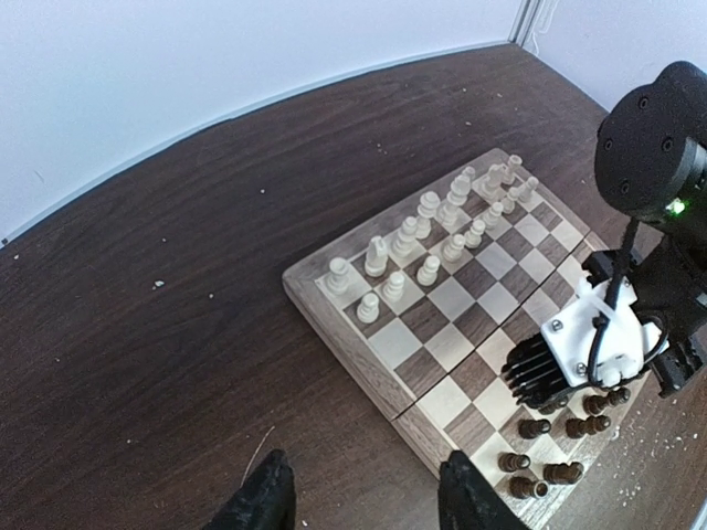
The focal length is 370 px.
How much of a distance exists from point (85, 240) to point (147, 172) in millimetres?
105

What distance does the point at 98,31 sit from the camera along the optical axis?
25.1cm

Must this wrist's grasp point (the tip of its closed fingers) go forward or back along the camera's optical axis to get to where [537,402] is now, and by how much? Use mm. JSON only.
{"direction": "forward", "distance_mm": 70}

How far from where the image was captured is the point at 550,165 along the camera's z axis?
43.3cm

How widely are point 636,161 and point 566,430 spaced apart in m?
0.22

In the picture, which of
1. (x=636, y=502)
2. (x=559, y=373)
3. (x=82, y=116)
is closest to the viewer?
(x=559, y=373)

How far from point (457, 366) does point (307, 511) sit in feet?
0.51

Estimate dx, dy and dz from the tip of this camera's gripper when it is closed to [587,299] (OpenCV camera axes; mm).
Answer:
(115, -40, 77)

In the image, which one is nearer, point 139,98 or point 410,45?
point 139,98

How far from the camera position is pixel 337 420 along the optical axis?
0.875 ft

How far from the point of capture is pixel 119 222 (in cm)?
33.2

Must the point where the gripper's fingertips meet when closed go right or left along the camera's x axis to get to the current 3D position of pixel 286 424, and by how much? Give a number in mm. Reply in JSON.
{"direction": "left", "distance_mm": 59}

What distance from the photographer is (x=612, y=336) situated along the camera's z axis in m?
0.15

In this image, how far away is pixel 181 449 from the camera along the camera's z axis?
241 mm

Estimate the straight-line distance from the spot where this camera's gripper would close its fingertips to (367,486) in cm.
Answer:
18.3

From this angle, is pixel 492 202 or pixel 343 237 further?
pixel 492 202

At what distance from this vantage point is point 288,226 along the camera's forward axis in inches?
13.63

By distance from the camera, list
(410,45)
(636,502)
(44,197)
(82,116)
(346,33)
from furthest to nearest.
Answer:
1. (410,45)
2. (346,33)
3. (44,197)
4. (82,116)
5. (636,502)

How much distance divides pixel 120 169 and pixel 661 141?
1.601ft

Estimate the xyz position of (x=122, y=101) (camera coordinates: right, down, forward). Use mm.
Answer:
(-272, -196, 327)

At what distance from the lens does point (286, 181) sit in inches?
14.69

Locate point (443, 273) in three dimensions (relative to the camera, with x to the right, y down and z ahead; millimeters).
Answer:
(66, -2, 307)

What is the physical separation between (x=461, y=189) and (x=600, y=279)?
0.460ft

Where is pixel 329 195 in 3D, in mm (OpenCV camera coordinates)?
(-34, -80, 368)

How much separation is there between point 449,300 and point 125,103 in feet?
1.32

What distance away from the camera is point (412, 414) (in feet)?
0.82
